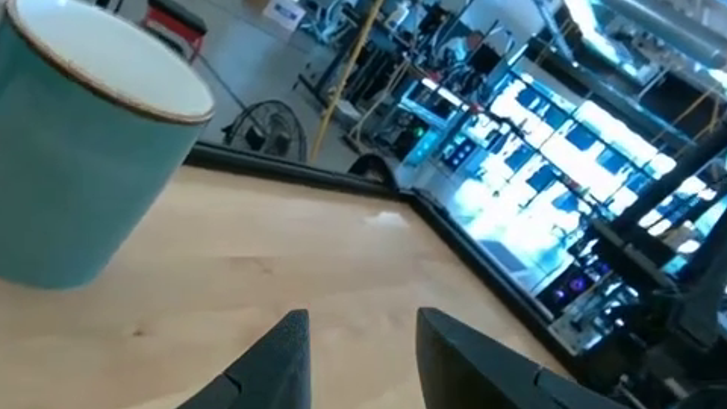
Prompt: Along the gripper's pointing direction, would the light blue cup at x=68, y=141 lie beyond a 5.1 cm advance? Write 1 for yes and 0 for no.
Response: 1

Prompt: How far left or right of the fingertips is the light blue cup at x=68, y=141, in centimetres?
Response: Left 11.3 cm

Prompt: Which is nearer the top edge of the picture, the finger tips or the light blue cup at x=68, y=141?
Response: The light blue cup at x=68, y=141

